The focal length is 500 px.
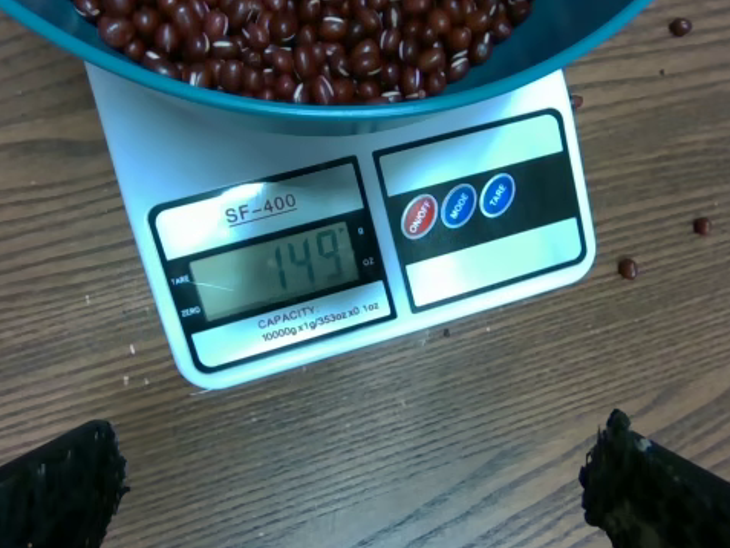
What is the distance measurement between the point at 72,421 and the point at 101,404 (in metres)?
0.01

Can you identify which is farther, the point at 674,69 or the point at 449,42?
the point at 674,69

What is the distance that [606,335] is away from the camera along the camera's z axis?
0.20 meters

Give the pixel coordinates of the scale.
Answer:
[365,260]

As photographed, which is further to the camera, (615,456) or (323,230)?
(323,230)

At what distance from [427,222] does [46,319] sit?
0.13 meters

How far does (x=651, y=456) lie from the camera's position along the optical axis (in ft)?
0.27

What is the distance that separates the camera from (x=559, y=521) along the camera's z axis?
0.19 metres

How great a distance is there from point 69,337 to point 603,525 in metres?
0.17

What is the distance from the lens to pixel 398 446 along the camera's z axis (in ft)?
0.60

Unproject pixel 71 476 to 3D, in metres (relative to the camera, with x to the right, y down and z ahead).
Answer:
(-0.048, 0.033, 0.081)

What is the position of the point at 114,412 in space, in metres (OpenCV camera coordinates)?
(-0.087, 0.048, 0.171)

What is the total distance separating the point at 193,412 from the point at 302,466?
0.142 ft

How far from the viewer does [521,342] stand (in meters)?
0.19

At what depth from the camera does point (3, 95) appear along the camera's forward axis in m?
0.17

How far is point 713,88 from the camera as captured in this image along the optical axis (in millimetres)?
203

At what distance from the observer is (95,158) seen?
0.17m

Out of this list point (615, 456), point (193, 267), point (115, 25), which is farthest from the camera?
point (193, 267)
